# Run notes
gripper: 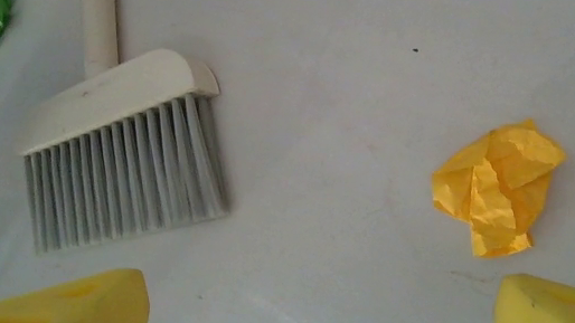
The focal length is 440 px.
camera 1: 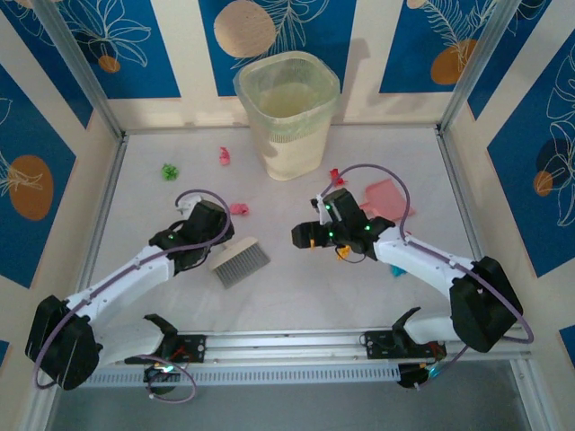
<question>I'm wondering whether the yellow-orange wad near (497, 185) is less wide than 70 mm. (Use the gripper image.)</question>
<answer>yes</answer>
